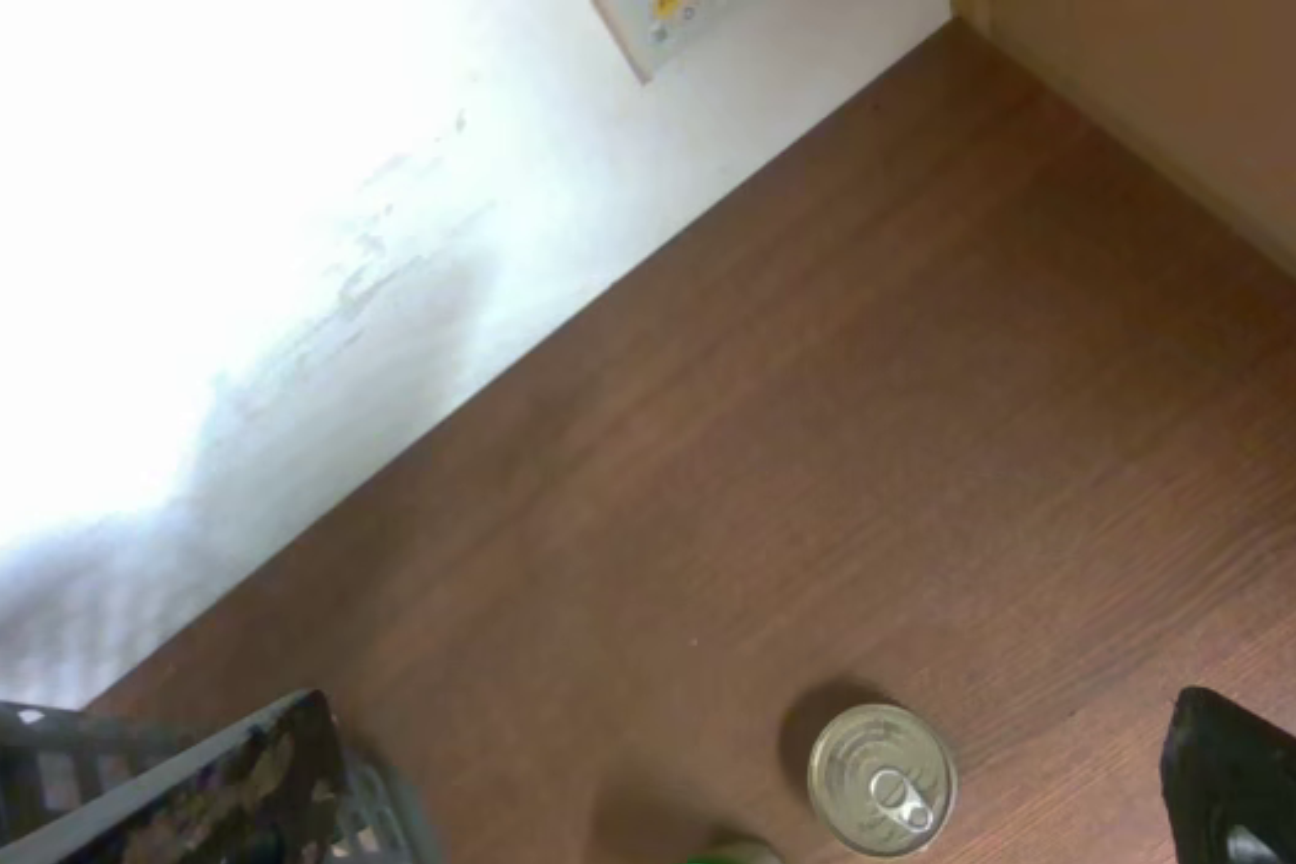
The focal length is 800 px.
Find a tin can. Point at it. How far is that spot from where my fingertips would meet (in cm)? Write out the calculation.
Where the fingertips would meet: at (757, 731), depth ≈ 9.5 cm
Tin can: at (882, 771), depth ≈ 41.3 cm
Ahead = object depth − fingertip depth = 41.3 − 9.5 = 31.8 cm
Right of the fingertips ≈ 6.4 cm
Down from the fingertips ≈ 13.8 cm
Straight-line distance = √(ahead² + right² + down²) = √(31.8² + 6.4² + 13.8²) = 35.3 cm
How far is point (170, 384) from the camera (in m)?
0.46
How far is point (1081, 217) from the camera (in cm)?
51.3
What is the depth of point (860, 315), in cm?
53.6
